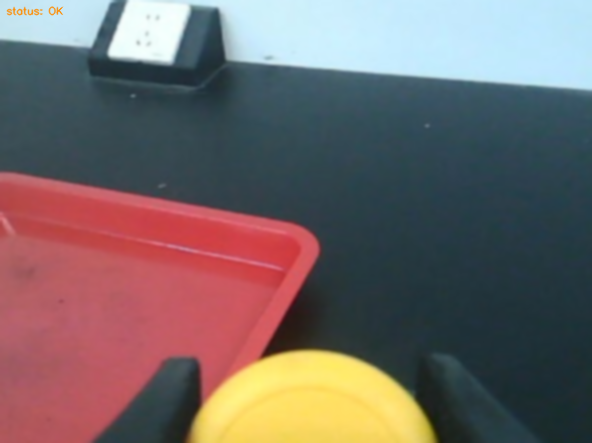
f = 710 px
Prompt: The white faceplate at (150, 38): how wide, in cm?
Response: Around 8.7 cm.

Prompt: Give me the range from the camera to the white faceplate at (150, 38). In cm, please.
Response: Around 87.2 cm.

